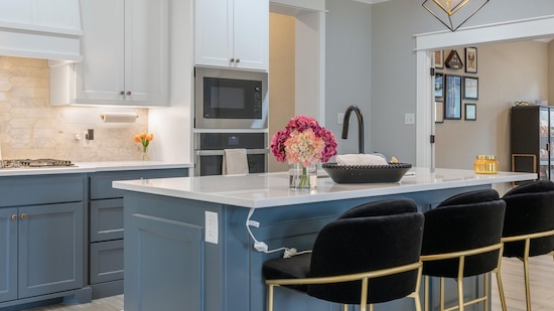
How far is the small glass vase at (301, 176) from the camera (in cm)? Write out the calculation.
Opposite edges: (289, 176), (317, 176)
Real span ≈ 12.1 cm
Apparent span = 317 − 289 = 28 px
Focal length ≈ 600 px
Depth = focal length × real span / apparent span = 600 × 12.1 / 28 = 259.3 cm
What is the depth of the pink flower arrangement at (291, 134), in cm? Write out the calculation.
Opposite edges: (270, 143), (337, 143)
Real span ≈ 28.7 cm
Apparent span = 337 − 270 = 67 px
Depth = focal length × real span / apparent span = 600 × 28.7 / 67 = 257.0 cm
